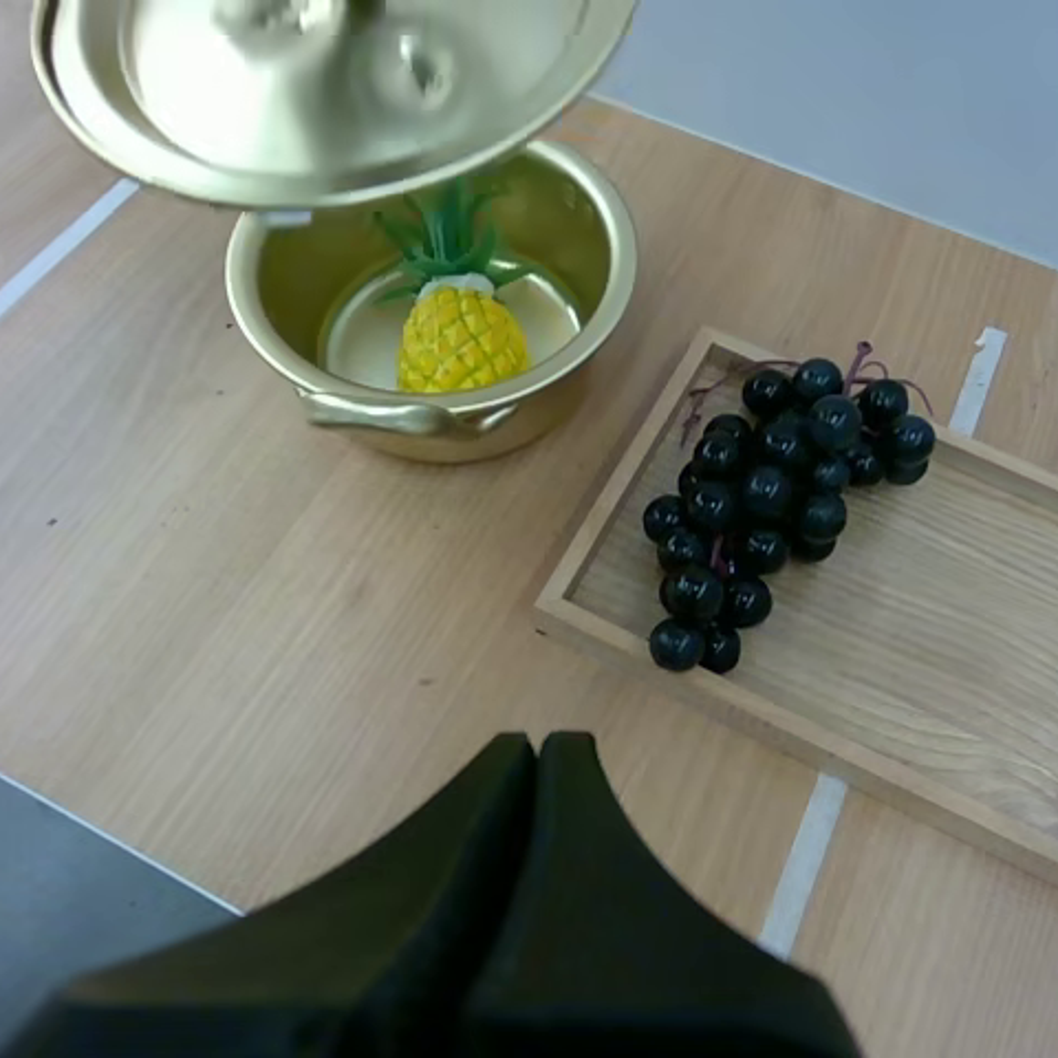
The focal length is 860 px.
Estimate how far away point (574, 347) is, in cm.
33.2
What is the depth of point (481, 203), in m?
0.41
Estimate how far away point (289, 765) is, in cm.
32.4
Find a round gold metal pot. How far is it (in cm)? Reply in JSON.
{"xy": [307, 285], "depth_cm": 38.7}
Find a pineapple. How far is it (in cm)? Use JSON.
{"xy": [463, 342], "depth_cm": 34.7}
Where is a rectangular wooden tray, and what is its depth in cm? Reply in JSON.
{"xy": [1012, 651], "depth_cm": 35.0}
